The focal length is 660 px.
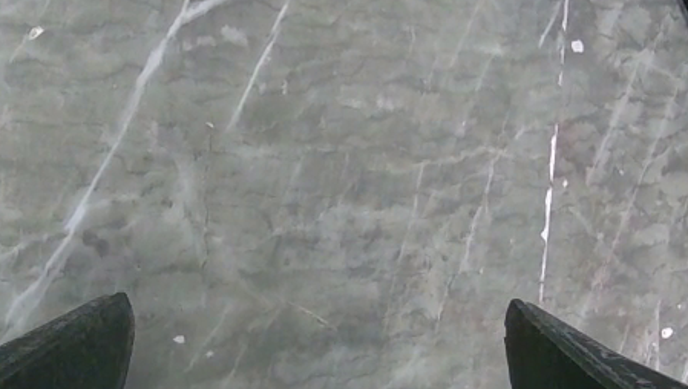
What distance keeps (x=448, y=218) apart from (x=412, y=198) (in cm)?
1.8

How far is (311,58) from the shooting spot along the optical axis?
0.760 ft

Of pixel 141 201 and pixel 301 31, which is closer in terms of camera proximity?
pixel 141 201

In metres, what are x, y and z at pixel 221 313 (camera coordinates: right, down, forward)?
(-0.039, 0.038, 0.211)

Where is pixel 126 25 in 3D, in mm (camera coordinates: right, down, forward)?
(-66, -51, 203)

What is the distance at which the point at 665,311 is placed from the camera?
0.31 metres

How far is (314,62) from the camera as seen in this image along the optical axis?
232 millimetres

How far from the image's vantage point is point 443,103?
25.7 cm

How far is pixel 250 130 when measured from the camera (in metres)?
0.22

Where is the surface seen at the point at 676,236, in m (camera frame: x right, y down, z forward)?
(0.162, 0.021, 0.320)

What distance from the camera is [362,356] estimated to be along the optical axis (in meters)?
0.23

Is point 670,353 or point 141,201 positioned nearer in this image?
point 141,201

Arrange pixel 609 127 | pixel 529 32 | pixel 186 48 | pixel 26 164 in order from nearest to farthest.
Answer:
pixel 26 164
pixel 186 48
pixel 529 32
pixel 609 127

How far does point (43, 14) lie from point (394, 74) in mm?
119

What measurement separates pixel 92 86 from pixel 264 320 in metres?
0.09

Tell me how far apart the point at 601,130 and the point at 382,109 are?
115 millimetres

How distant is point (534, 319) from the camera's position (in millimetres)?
133

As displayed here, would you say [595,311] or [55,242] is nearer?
[55,242]

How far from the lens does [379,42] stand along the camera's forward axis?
0.805 feet

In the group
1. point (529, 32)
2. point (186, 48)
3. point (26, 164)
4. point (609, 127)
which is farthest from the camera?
point (609, 127)

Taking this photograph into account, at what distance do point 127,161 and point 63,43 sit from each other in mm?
38

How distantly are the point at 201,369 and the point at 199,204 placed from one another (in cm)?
5.2

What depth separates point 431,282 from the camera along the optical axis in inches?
9.85
